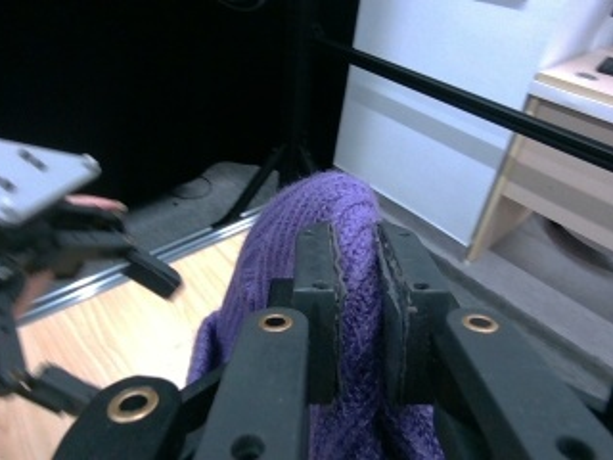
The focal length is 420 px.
### What depth would a depth sensor at the camera report for pixel (48,236) (meters)? Number only.
0.24

### Verify: pixel (163,163) has smaller depth from the camera than pixel (33,35).
no

### Tell me the distance from the viewpoint to pixel (138,234). I need it in meters. Number only.
1.66

### how far is it pixel (127,169) to pixel (138,234)
I need it in meters. Number only.
0.26

### What's the camera's distance to pixel (408,106) (meters)? Number only.
1.54

### Tell me how far into the scene pixel (62,294) sits, measured from the camera. I need it in meters. Number only.
0.61

### Estimate how far from the lens pixel (127,169) is. I need it in meters. Number only.
1.59

